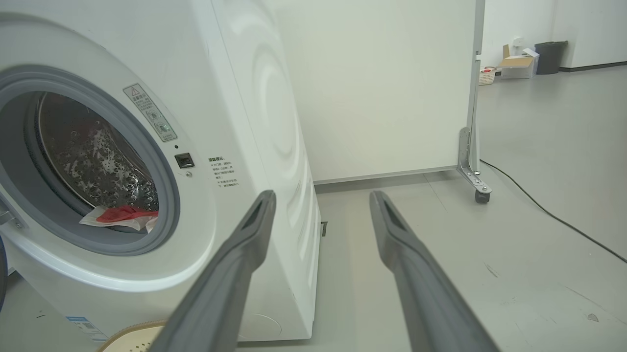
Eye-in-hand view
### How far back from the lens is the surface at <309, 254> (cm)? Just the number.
56.5

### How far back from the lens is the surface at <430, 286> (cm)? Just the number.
6.4

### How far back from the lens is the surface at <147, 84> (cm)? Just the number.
24.8

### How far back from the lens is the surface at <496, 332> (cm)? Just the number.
43.6

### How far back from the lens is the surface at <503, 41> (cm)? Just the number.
238.5

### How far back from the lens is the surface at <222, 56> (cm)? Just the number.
25.6

